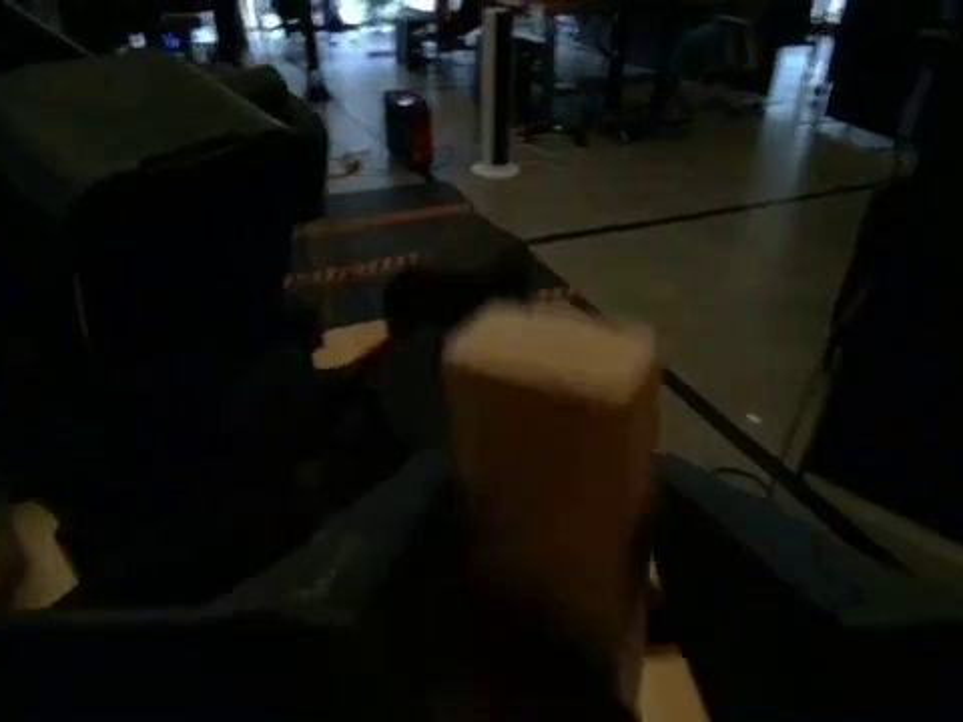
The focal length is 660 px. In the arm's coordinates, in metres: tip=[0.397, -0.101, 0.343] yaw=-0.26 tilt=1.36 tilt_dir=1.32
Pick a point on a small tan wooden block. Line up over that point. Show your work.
Small tan wooden block: pixel (550, 372)
Where the gripper would land: (557, 475)
Offset right in the picture ≈ -0.003 m
Offset up in the picture ≈ -0.012 m (measured in the arm's xy plane; from this camera angle, the point appears above the landing spot)
Picture right, in the arm's axes = (cos(yaw), sin(yaw)) = (cos(-0.26), sin(-0.26)) = (0.966, -0.257)
Picture up, in the arm's axes = (-sin(yaw), cos(yaw)) = (0.257, 0.966)
Move = offset right × picture right + offset up × picture up = -0.003 × (0.966, -0.257) + (-0.012) × (0.257, 0.966) = (-0.006, -0.011) m
New position = tip + move = (0.397, -0.101) + (-0.006, -0.011) = (0.391, -0.112) m
Length of the move = √((-0.006)² + (-0.011)²) = 0.013 m
Lined up before the move (within 0.02 m)? 0.013 < 0.02, so yes
